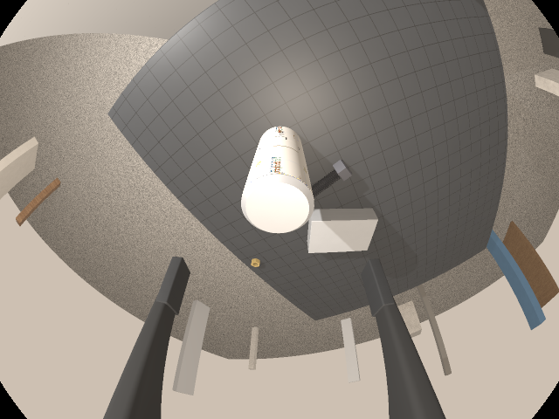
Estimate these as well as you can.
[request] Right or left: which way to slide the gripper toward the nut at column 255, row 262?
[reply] left
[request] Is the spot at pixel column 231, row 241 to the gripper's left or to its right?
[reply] left
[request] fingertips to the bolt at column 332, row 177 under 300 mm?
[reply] yes
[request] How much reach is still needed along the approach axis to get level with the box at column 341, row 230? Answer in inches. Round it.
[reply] 6 in
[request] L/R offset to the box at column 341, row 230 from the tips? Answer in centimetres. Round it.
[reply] 10 cm to the right
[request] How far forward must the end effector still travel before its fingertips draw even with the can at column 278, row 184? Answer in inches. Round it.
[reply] 2 in
